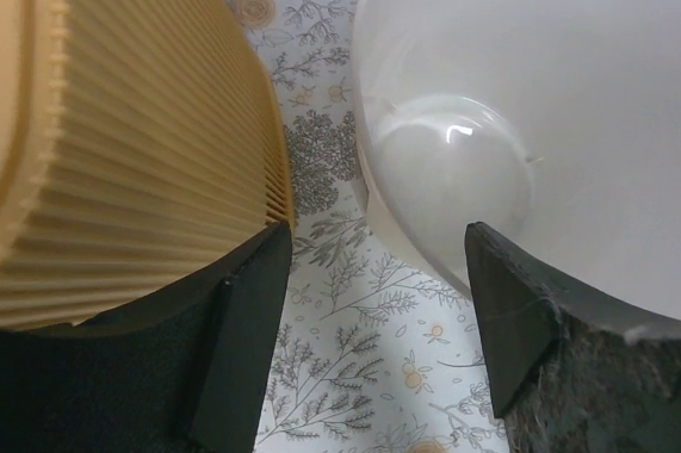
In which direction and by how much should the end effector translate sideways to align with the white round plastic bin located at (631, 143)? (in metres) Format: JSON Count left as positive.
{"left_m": -0.140}

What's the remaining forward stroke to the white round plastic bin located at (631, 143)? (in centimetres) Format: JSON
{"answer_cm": 9.6}

